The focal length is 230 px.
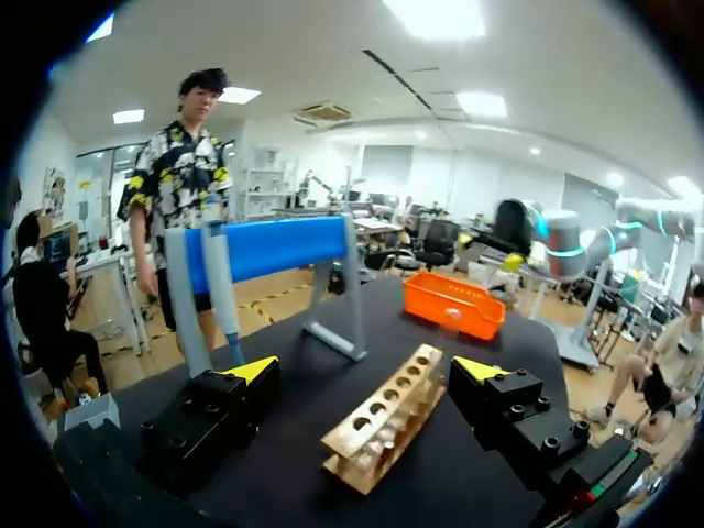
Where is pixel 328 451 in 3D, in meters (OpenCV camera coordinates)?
(-0.047, 0.238, 0.247)

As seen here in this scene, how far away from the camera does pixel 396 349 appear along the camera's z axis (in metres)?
0.493

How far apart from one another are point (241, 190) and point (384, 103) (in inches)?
120.72

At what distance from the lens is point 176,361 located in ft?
3.752

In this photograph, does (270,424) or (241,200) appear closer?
(270,424)

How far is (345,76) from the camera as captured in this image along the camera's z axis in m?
2.110

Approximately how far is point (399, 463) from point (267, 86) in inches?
148.26

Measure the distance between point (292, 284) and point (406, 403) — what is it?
251.8cm

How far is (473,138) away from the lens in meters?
3.503

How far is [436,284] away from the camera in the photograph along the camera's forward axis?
725 millimetres

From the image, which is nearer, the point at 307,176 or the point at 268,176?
the point at 307,176

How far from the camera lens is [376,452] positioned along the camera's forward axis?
0.236m

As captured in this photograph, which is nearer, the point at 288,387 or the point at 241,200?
the point at 288,387

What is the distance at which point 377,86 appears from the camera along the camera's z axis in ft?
7.671

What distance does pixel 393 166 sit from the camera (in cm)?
566.3

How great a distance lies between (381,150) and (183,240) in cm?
650.8

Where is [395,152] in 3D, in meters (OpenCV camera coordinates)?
(0.849, -3.222, 5.508)
